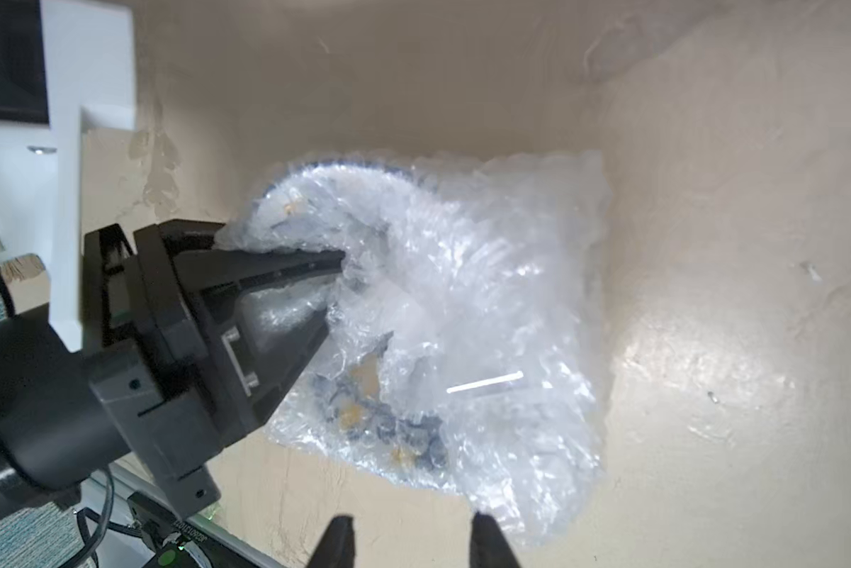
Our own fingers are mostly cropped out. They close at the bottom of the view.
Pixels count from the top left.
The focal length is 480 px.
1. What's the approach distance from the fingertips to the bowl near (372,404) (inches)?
~3.3 in
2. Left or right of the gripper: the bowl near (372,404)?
left
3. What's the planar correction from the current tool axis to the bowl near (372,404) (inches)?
0.7 in to the left, 1.5 in down
